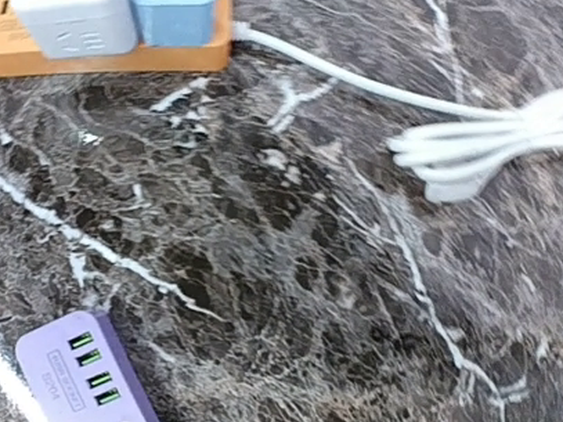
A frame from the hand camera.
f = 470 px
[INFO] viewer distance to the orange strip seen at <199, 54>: 26.7 cm
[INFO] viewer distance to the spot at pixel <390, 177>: 29.2 cm
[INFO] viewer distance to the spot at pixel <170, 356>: 24.8 cm
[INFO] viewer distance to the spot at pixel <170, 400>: 24.3 cm
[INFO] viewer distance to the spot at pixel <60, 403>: 20.5 cm
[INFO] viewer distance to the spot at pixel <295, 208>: 27.8 cm
